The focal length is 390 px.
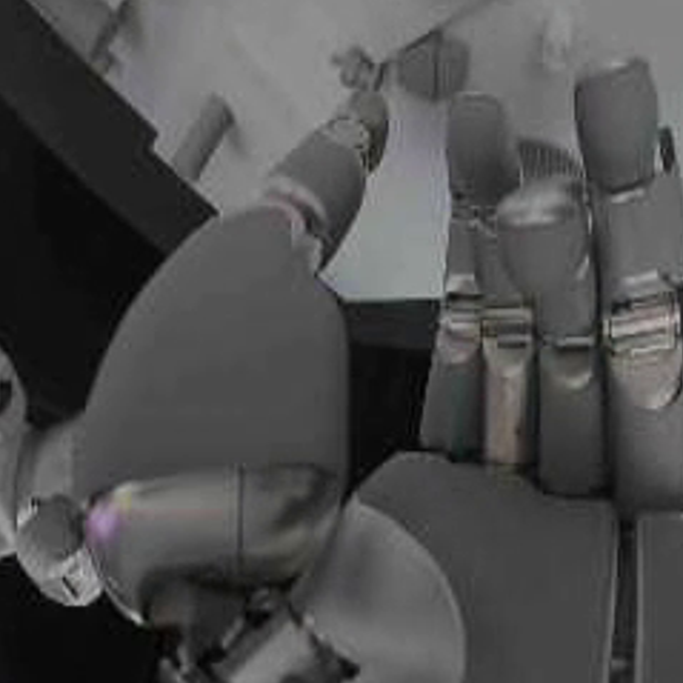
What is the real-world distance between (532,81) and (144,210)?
0.491 metres

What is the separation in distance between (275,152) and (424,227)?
9.1 cm

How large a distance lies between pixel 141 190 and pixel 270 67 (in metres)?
0.321

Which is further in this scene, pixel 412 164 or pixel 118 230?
pixel 118 230

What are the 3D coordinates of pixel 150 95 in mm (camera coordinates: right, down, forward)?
(-138, -126, 229)

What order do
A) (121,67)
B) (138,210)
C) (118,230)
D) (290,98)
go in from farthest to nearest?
1. (118,230)
2. (138,210)
3. (121,67)
4. (290,98)

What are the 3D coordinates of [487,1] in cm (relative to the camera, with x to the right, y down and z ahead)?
(4.3, -8.3, 9.3)

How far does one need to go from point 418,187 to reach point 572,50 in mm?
102

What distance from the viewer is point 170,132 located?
0.247 m

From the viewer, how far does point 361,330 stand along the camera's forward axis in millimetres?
461

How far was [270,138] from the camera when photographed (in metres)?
0.189

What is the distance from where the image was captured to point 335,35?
13.0 centimetres

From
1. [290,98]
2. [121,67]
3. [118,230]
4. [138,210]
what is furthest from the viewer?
[118,230]

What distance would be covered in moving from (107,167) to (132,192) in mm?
42

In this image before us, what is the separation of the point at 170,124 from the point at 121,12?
0.083 m

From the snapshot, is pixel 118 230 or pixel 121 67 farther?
pixel 118 230

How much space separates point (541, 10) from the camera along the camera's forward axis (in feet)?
0.283

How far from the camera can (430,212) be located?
20.3cm

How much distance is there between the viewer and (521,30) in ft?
0.312

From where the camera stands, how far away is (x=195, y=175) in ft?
0.580

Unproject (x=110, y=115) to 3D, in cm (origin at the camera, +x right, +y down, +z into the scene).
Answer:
(-21.7, -14.9, 29.5)

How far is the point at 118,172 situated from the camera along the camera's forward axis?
40.1 cm

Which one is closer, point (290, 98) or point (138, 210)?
point (290, 98)
